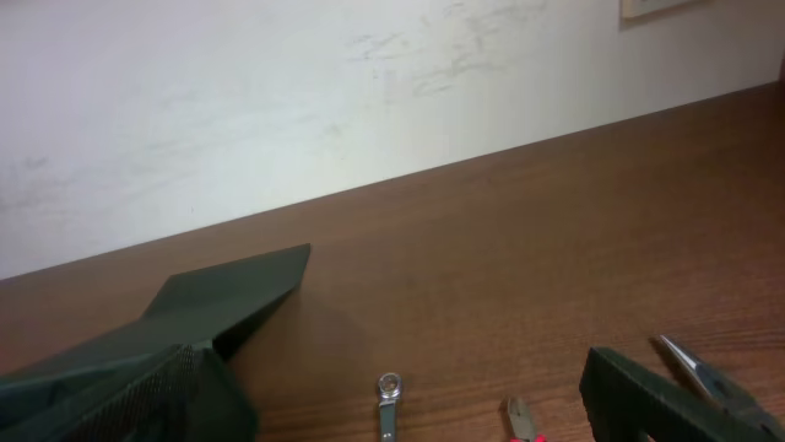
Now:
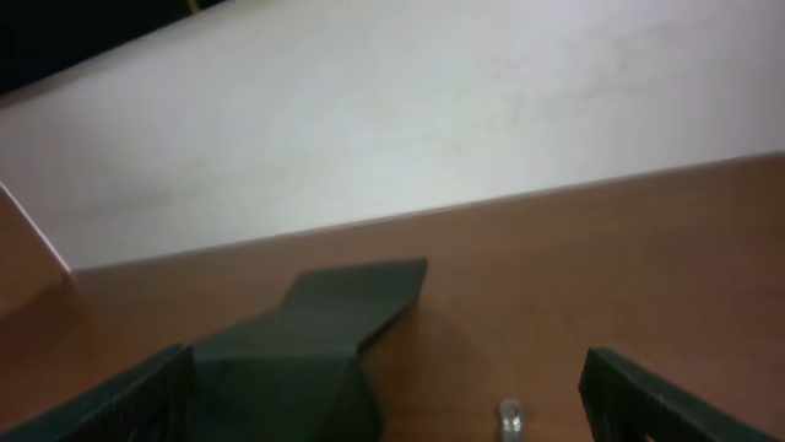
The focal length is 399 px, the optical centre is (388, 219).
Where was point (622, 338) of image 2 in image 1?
[490, 296]
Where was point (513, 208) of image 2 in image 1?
[394, 187]
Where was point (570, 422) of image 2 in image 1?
[445, 383]
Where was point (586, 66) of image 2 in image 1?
[449, 46]
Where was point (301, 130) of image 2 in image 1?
[159, 118]
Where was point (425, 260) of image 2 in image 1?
[308, 246]
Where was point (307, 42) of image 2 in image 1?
[153, 17]
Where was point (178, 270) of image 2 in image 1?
[15, 294]
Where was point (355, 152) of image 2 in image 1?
[225, 141]
